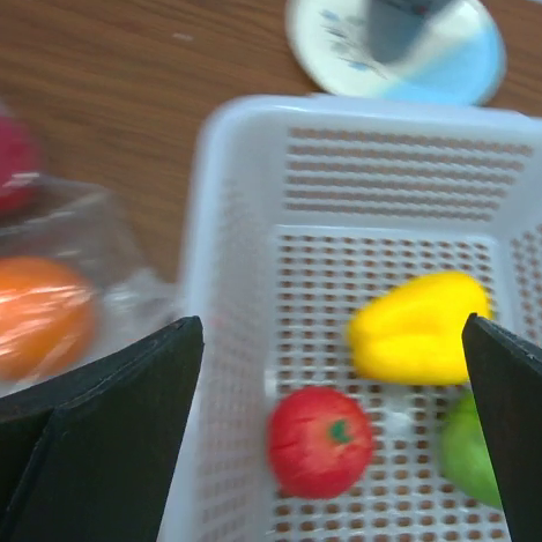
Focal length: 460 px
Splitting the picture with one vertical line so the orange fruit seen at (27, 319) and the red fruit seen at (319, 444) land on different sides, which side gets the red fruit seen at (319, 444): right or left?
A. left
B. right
B

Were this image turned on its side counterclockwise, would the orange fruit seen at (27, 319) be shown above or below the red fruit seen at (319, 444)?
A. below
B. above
A

